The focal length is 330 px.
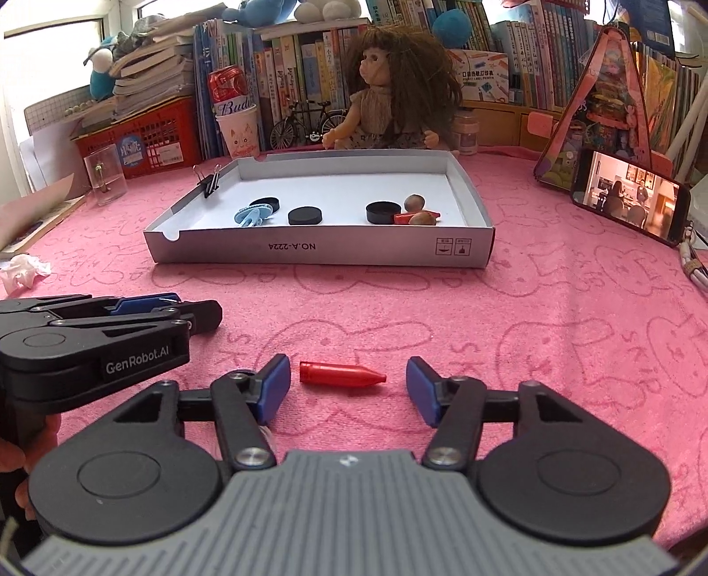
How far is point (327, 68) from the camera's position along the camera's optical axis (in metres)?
0.535

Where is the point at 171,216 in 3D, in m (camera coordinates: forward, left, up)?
(0.302, 0.184, 0.068)

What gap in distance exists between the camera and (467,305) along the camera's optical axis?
0.696 feet

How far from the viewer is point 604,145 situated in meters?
0.310

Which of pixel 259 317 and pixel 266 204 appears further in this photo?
pixel 266 204

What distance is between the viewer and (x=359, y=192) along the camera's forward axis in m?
0.372

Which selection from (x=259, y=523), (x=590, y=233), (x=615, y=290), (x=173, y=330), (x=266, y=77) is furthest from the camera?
(x=266, y=77)

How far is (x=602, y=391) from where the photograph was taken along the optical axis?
14.1 cm

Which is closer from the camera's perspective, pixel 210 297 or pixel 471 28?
pixel 210 297

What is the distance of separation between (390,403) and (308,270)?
130 millimetres

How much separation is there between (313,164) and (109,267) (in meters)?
0.294

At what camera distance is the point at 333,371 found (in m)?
0.163

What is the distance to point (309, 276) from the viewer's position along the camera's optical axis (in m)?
0.248

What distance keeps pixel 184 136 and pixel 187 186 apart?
0.183m

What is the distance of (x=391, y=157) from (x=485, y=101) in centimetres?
25.7

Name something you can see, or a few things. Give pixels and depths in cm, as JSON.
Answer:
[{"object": "red crayon-like stick", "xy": [342, 372], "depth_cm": 16.2}]

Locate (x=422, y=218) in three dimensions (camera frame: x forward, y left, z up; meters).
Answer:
(0.280, -0.064, 0.056)

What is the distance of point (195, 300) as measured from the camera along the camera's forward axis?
23.3 cm
